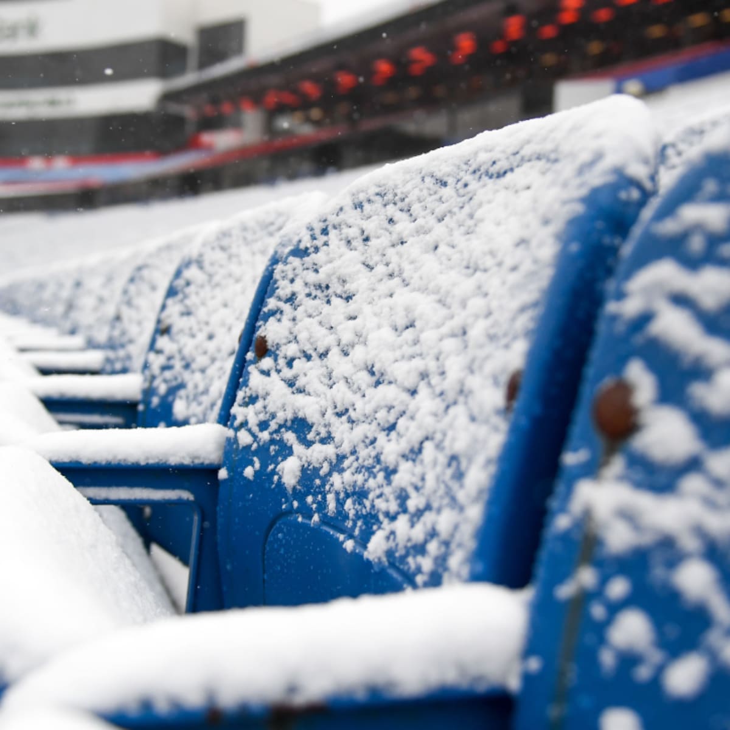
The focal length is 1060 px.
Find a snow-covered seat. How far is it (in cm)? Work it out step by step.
Location: (406, 373)
Edge pixels: (191, 606), (646, 115)
Size in pixels = √((646 - 191)² + (606 - 115)²) = 669 px
Physical size ≈ 52.0 cm
Depth = focal length · physical size / size in pixels = 1060 · 52.0 / 669 = 82.4 cm
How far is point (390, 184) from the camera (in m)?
0.97
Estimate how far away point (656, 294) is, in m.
0.60
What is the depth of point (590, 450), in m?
0.61
